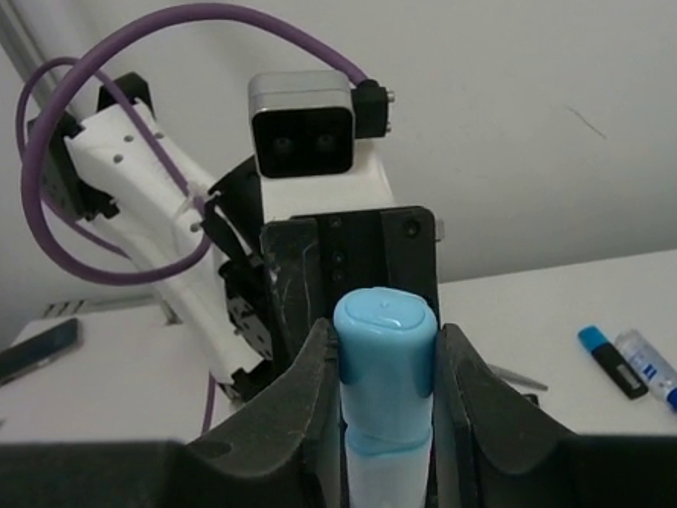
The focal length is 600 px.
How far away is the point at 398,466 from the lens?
0.15m

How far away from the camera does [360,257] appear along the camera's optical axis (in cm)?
25.8

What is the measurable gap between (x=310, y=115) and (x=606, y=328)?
579 millimetres

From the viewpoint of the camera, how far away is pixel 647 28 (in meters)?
0.69

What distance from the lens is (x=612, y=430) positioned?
58.9cm

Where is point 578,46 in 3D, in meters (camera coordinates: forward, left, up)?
(0.717, -0.299, 0.259)

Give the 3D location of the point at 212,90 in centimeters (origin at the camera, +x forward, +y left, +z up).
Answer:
(82.7, 16.9, 22.1)

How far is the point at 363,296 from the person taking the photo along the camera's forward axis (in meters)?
0.14

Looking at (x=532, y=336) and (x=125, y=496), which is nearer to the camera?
(x=125, y=496)

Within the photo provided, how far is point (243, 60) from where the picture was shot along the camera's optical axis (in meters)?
0.79

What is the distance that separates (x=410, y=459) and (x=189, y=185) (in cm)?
33.7

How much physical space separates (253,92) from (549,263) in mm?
766

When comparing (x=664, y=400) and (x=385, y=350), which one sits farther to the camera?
(x=664, y=400)

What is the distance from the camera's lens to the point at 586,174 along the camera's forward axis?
818 mm

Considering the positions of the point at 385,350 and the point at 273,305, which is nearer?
the point at 385,350

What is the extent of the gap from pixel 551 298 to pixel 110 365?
0.64 meters

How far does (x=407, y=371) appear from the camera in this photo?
13.3 cm

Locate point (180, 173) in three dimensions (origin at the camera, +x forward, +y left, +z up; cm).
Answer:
(45.2, 11.5, 5.9)

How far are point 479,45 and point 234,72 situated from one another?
0.32 m

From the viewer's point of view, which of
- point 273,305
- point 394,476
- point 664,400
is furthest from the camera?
point 664,400

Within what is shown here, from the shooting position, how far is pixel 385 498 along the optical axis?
0.16 m

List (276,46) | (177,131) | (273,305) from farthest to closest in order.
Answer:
1. (177,131)
2. (276,46)
3. (273,305)

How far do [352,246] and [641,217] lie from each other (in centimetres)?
73.3
